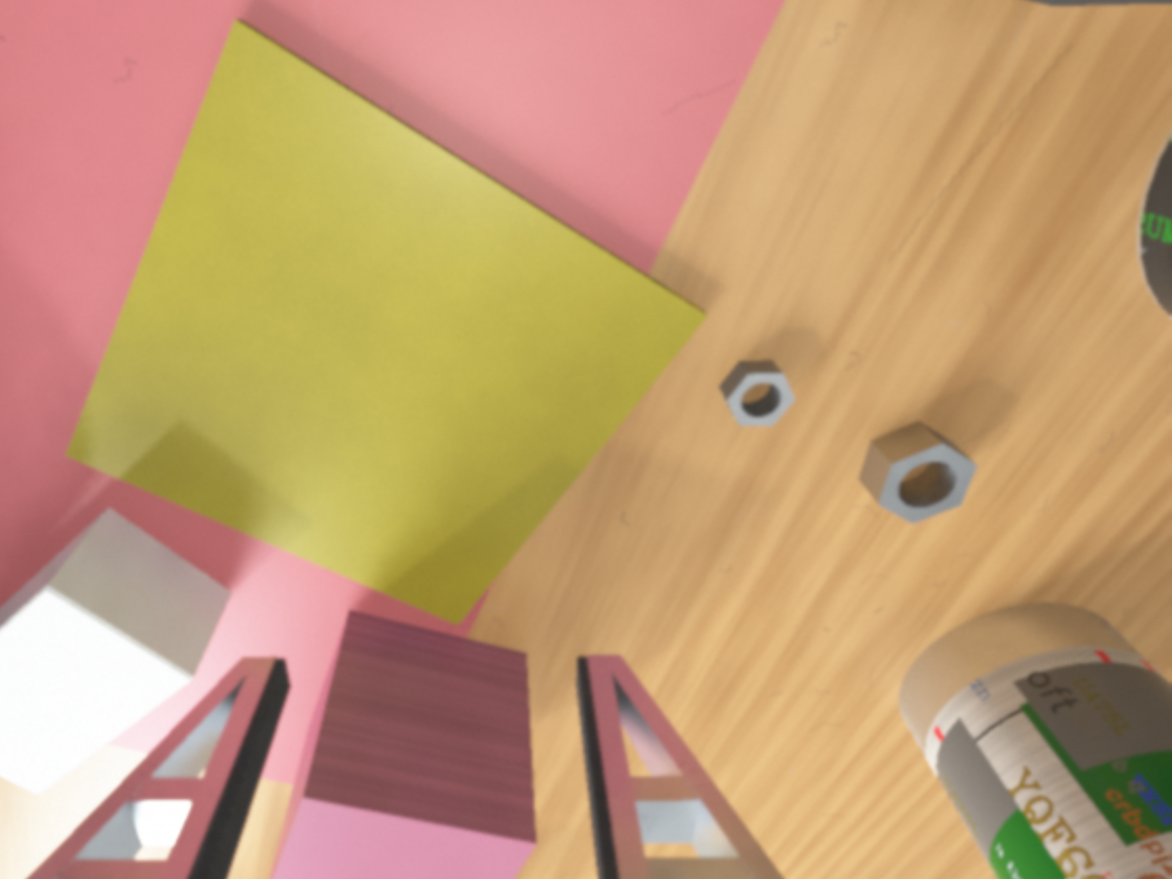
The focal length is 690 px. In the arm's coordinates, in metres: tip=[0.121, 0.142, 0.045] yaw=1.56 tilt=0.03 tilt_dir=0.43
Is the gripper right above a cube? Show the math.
Cube: pixel (411, 766)
Going straight down, the gripper lands at: (457, 406)
Offset right in the image ~ -0.011 m
Offset up in the image ~ -0.071 m
Image right, in the arm's axes = (cos(yaw), sin(yaw)) = (cos(1.56), sin(1.56)) = (0.011, 1.000)
Image up, in the arm's axes = (-sin(yaw), cos(yaw)) = (-1.000, 0.011)
Move = offset right * image right + offset up * image up = -0.011 * (0.011, 1.000) + (-0.071) * (-1.000, 0.011) = (0.071, -0.012) m
New position = tip + move = (0.121, 0.142) + (0.071, -0.012) = (0.192, 0.130) m
Length of the move = sqrt(0.071**2 + (-0.012)**2) = 0.072 m
Lined up (within 0.02 m)? 0.072 >= 0.02, so no
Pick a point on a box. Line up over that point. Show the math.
Box: pixel (74, 655)
Going straight down, the gripper lands at: (457, 406)
Offset right in the image ~ -0.085 m
Offset up in the image ~ -0.049 m
Image right, in the arm's axes = (cos(yaw), sin(yaw)) = (cos(1.56), sin(1.56)) = (0.011, 1.000)
Image up, in the arm's axes = (-sin(yaw), cos(yaw)) = (-1.000, 0.011)
Move = offset right * image right + offset up * image up = -0.085 * (0.011, 1.000) + (-0.049) * (-1.000, 0.011) = (0.048, -0.086) m
New position = tip + move = (0.121, 0.142) + (0.048, -0.086) = (0.169, 0.056) m
Length of the move = sqrt(0.048**2 + (-0.086)**2) = 0.098 m
Lined up before the move (within 0.02 m)? 0.098 >= 0.02, so no
